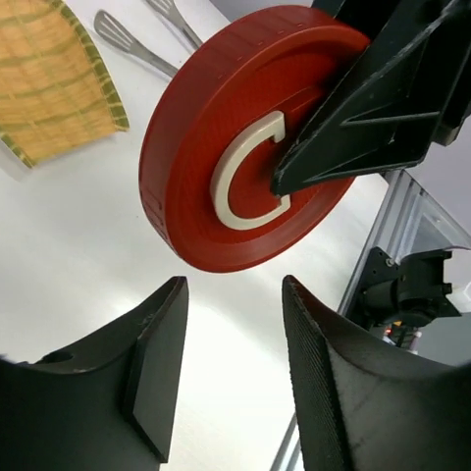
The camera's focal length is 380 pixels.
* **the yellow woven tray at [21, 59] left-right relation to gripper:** left
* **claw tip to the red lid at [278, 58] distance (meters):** 0.082
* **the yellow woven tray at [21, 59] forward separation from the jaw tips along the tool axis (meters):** 0.356
